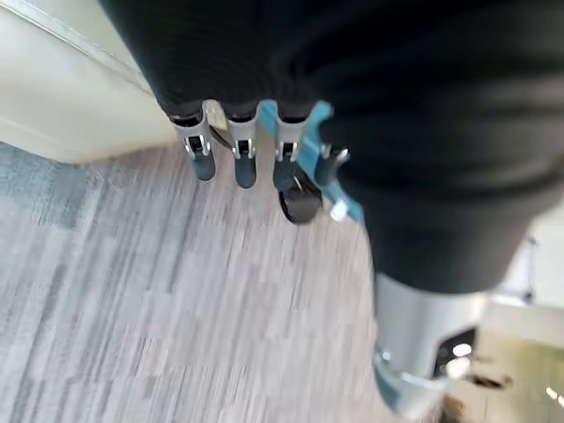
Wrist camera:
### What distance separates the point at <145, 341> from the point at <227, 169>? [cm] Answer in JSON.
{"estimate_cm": 44.6}

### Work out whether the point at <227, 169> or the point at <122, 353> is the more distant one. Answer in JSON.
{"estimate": "point at <227, 169>"}

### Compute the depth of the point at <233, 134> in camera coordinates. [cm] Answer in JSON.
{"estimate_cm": 15.1}

